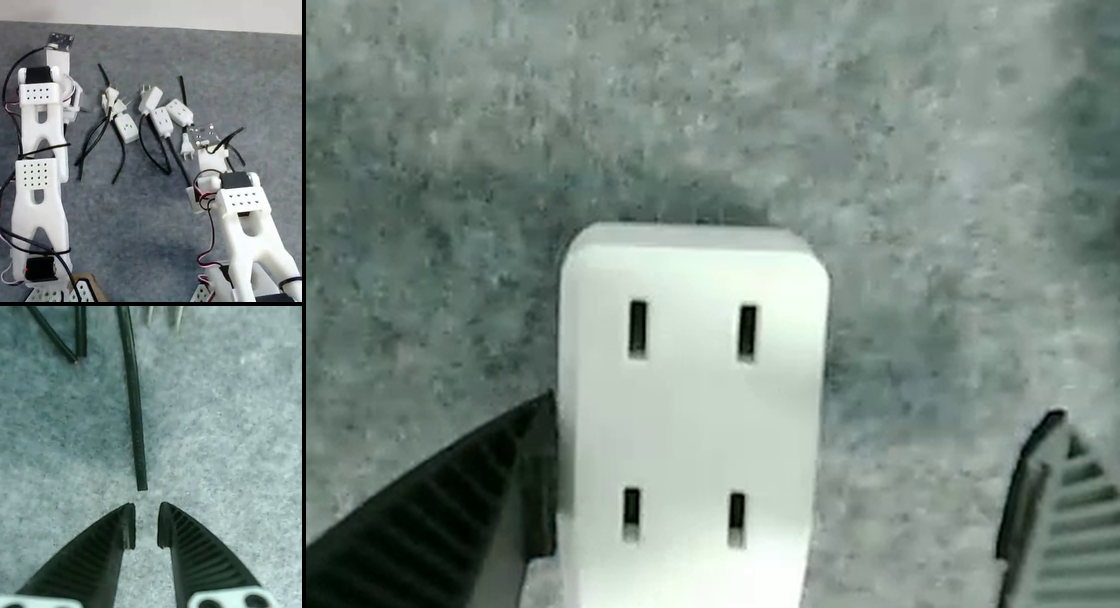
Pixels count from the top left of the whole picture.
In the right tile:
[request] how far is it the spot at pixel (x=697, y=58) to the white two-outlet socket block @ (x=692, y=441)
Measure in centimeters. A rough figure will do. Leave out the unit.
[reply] 4
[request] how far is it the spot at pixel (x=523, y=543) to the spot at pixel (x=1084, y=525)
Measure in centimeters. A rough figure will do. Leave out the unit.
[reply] 6
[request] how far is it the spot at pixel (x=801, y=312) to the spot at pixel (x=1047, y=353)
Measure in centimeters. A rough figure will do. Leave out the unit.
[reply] 3
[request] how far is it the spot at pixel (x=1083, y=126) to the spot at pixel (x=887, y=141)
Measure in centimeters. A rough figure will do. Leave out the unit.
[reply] 2
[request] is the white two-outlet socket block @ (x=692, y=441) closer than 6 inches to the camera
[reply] Yes.
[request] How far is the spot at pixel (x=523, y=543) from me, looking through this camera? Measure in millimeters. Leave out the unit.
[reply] 114
